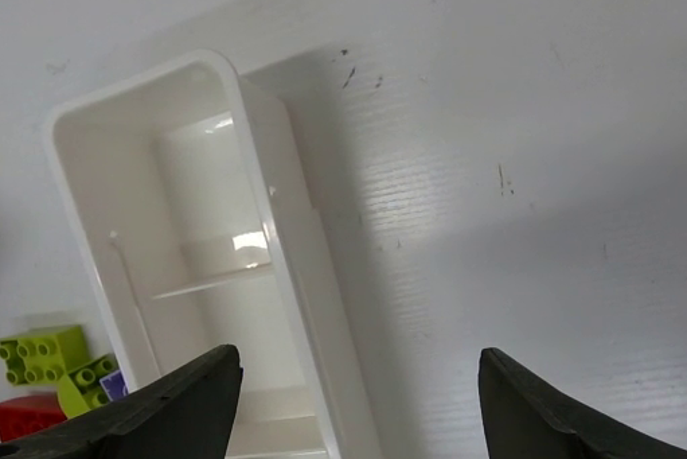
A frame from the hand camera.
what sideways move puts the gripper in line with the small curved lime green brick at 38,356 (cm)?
20.0 centimetres left.
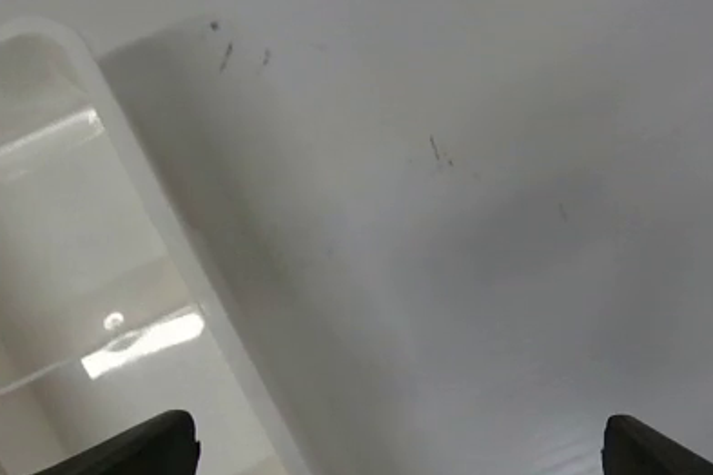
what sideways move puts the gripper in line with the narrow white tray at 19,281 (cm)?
14.5 centimetres left.
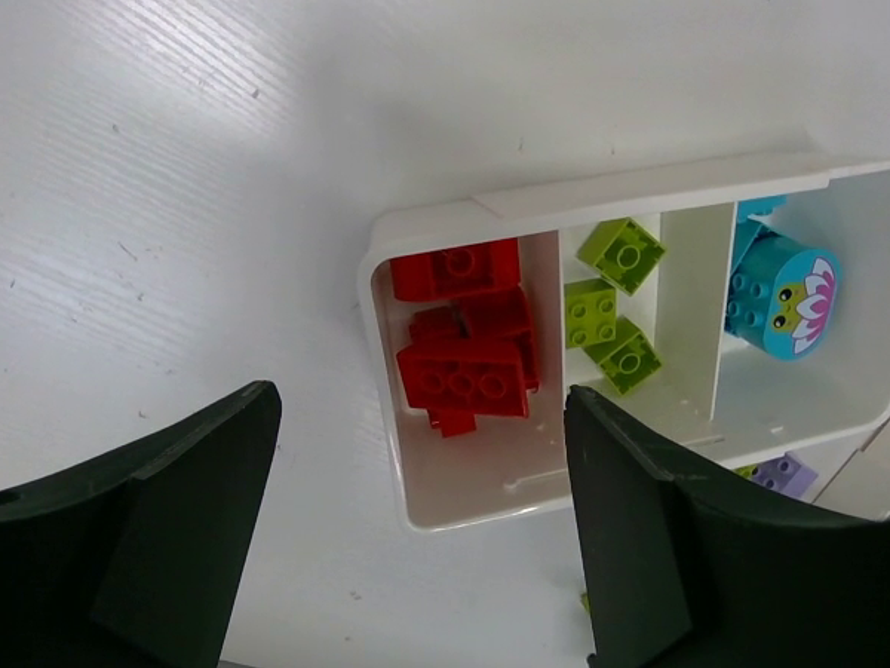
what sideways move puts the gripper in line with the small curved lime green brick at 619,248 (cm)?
10.2 centimetres right.
